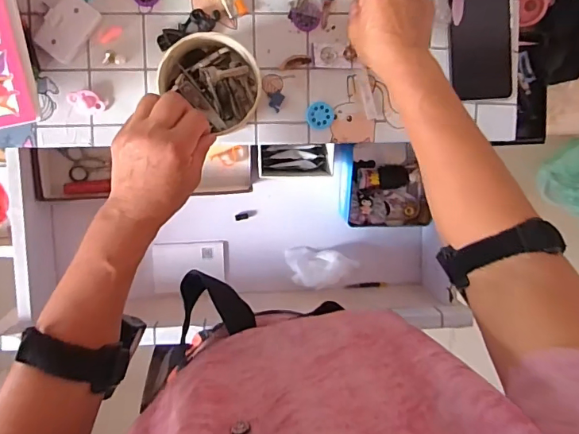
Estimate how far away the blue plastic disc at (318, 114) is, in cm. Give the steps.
Endpoints: (305, 116), (335, 116)
Actual size ≈ 3.3 cm
Size in pixels = 335 - 305 = 30 px
Focal length ≈ 450 px
Depth = focal length · actual size / size in pixels = 450 · 3.3 / 30 = 49.5 cm
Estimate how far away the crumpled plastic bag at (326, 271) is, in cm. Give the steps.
Endpoints: (284, 259), (358, 266)
Actual size ≈ 10.5 cm
Size in pixels = √((358 - 284)² + (266 - 259)²) = 74 px
Depth = focal length · actual size / size in pixels = 450 · 10.5 / 74 = 63.9 cm
